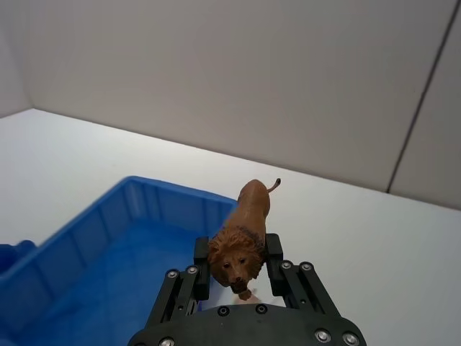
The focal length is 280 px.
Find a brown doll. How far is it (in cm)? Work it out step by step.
Pixel: (248, 216)
Opposite edges: (219, 230), (265, 240)
Size in pixels = sqrt((265 - 219)^2 + (240 - 230)^2) = 47 px
True size ≈ 2.6 cm
Distance = focal length * true size / size in pixels = 280 * 2.6 / 47 = 15.5 cm
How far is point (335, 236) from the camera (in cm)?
41.0
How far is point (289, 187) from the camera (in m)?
0.511
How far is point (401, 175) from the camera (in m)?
0.478
